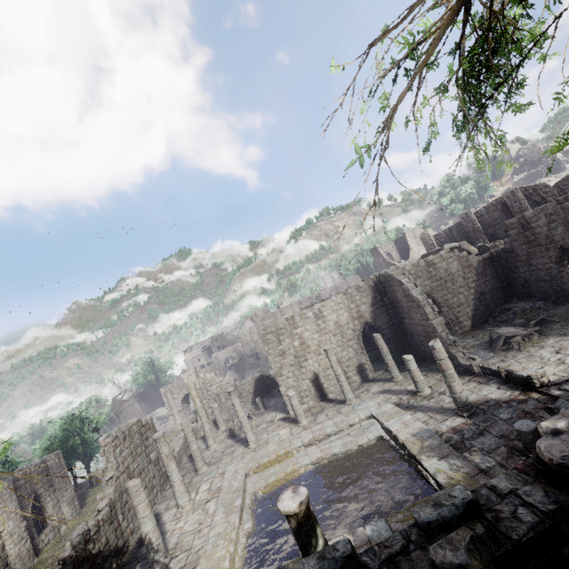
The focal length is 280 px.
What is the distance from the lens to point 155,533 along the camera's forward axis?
1122 cm

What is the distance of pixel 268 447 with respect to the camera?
54.2ft

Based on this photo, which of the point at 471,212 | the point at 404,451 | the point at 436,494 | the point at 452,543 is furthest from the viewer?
the point at 471,212

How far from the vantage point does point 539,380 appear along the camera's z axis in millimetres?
11617

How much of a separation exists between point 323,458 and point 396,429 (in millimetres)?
4071

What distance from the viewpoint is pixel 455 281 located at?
75.4 feet

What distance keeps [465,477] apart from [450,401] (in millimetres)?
5754

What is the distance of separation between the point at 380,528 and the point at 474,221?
31491 mm

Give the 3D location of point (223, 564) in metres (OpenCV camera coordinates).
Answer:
(-2.03, 9.35, 9.48)

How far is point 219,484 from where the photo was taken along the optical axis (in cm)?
1548

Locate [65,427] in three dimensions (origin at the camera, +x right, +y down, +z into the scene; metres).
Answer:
(-23.78, 15.49, 30.88)

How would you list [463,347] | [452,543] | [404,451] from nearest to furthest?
1. [452,543]
2. [404,451]
3. [463,347]

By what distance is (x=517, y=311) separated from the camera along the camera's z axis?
64.2ft

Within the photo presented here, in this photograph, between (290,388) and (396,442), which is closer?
(396,442)

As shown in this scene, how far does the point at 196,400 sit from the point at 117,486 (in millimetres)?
15235

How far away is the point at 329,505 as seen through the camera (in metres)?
10.9

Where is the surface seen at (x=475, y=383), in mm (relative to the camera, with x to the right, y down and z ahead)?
(9714, 5050, 14492)

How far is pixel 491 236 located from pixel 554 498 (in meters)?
34.2

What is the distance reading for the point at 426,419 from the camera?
13.2 meters

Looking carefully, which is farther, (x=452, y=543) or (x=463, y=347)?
(x=463, y=347)

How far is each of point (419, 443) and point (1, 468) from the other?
133 ft

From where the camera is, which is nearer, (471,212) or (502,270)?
(502,270)

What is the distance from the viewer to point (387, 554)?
9.32 feet
